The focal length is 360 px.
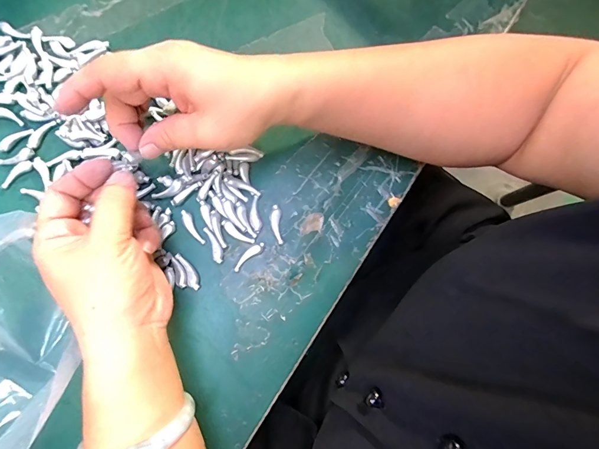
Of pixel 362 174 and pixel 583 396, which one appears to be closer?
pixel 583 396

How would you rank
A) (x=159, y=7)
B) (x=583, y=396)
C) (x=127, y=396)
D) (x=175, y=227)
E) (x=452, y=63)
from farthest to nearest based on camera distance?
(x=159, y=7), (x=175, y=227), (x=452, y=63), (x=127, y=396), (x=583, y=396)

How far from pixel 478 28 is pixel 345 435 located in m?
0.34

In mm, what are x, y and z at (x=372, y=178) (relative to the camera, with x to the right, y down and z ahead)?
(59, -37, 297)

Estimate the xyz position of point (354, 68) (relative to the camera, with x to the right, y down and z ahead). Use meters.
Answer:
(0.034, -0.098, 0.228)

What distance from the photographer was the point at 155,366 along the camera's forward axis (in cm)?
20.6

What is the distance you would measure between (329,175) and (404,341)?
13.8cm

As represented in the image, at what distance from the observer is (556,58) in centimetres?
24.8

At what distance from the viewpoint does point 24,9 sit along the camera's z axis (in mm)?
305

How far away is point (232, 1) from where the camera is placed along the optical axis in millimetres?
316

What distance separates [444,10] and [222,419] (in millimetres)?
386

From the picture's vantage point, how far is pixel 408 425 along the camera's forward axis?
0.18 m

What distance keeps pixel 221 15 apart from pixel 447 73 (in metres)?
0.20

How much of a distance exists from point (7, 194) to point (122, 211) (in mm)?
147

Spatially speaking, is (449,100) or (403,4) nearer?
(449,100)

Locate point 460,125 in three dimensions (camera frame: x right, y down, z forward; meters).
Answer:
(0.108, -0.067, 0.251)

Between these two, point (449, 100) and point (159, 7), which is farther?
point (159, 7)

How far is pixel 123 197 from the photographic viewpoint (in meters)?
0.21

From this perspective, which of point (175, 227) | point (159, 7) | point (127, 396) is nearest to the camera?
point (127, 396)

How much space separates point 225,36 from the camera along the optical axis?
30.9 centimetres

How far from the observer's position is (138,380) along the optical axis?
19.4 cm

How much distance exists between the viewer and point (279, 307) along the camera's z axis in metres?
0.27

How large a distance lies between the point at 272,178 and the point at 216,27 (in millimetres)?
146
